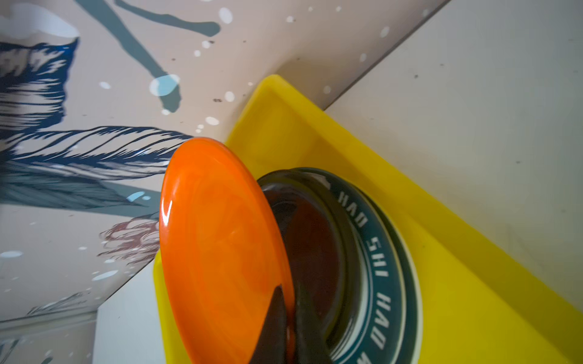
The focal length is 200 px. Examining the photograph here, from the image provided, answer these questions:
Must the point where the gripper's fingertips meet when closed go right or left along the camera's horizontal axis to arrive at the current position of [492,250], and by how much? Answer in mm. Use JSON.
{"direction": "right", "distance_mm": 75}

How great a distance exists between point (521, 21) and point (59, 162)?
456 millimetres

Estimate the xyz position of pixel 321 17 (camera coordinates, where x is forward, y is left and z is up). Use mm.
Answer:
(191, -29, 141)

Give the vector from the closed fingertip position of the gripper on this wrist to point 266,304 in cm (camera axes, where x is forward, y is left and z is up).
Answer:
(2.1, 1.3, -1.6)

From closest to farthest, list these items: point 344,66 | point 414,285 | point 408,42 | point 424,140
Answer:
point 414,285 < point 424,140 < point 408,42 < point 344,66

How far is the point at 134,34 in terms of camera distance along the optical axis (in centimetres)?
16.2

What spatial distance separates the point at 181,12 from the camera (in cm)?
15.9

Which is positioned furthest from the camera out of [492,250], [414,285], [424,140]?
[424,140]

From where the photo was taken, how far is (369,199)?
150 millimetres

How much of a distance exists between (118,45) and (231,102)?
0.102 metres

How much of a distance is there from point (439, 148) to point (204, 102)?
234mm

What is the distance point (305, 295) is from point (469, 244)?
0.067 metres

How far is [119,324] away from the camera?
502 millimetres

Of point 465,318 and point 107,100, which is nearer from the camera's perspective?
point 465,318

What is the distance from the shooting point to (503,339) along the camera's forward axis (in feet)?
0.424

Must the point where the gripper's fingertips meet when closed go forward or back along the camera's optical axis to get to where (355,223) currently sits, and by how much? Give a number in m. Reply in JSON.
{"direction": "forward", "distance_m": 0.053}

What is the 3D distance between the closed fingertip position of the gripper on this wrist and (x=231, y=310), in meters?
0.065

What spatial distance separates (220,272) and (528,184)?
0.716 feet

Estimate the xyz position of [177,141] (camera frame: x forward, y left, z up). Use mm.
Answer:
(256, 141, 44)

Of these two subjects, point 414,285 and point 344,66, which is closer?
point 414,285

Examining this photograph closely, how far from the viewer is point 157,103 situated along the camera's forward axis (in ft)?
0.691

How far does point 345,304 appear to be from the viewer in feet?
0.449

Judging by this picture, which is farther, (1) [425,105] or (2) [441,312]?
(1) [425,105]

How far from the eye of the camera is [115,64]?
0.570 feet

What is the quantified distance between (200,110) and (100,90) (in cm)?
8.4

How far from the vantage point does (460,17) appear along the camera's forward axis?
7.25 inches

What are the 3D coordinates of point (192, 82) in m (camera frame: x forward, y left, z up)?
(0.205, 0.098, 0.090)
